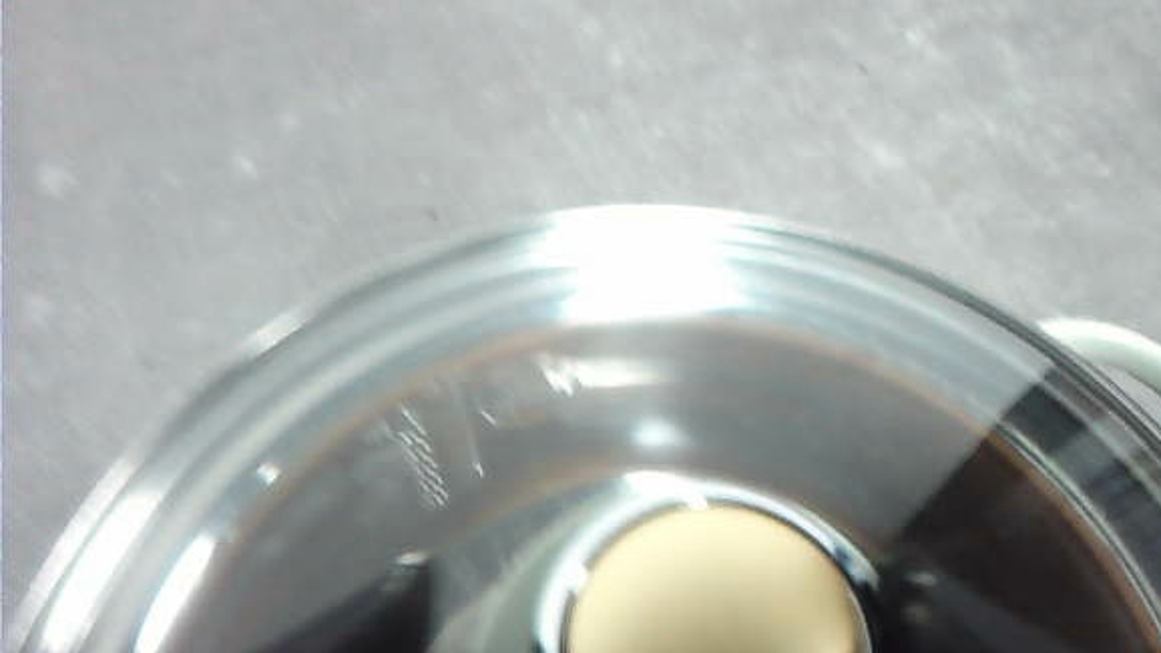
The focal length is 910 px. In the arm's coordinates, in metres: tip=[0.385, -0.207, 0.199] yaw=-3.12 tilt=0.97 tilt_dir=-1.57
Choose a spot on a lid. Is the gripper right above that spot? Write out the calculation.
Lid: at (639, 539)
Where the gripper would land: (657, 583)
Gap right in the image ≈ -0.003 m
Gap up in the image ≈ 0.000 m
Image right, in the arm's axes = (cos(yaw), sin(yaw)) = (cos(-3.12), sin(-3.12)) = (-1.000, -0.022)
Image up, in the arm's axes = (-sin(yaw), cos(yaw)) = (0.022, -1.000)
Move = gap right × image right + gap up × image up = -0.003 × (-1.000, -0.022) + 0.000 × (0.022, -1.000) = (0.003, 0.000) m
Target = tip + move = (0.385, -0.207) + (0.003, 0.000) = (0.388, -0.207) m
Distance to move = √(0.003² + 0.000²) = 0.003 m
Lined up (within 0.02 m)? 0.003 < 0.02, so yes
